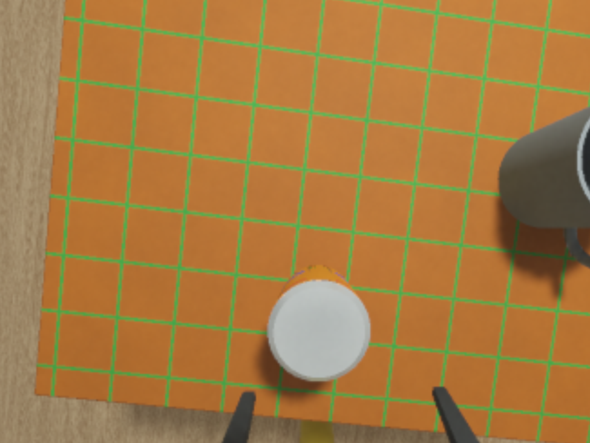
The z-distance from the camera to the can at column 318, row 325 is 25.0 cm.
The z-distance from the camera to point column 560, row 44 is 36.8 cm.
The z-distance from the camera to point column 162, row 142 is 38.2 cm.
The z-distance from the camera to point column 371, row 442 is 117.1 cm.
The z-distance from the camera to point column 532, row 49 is 36.9 cm.
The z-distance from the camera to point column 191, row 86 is 38.2 cm.
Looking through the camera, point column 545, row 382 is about 36.0 cm away.
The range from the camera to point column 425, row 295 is 36.7 cm.
